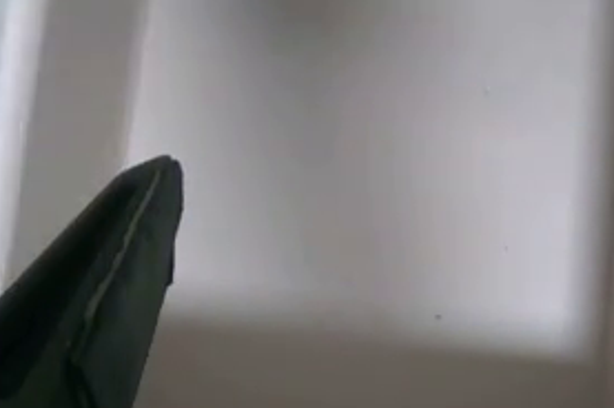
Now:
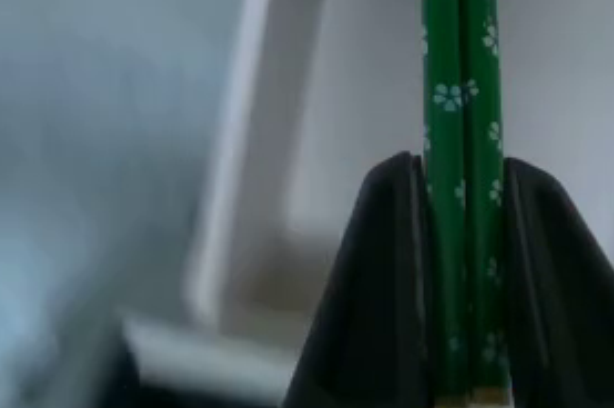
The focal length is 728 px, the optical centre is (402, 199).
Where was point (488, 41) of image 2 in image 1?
moved
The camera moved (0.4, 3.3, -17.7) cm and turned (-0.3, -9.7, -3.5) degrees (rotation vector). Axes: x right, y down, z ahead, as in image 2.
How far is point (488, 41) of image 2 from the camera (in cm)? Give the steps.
Same point in image 1: it moved, so can't triangulate
Estimated depth ≈ 13.1 cm
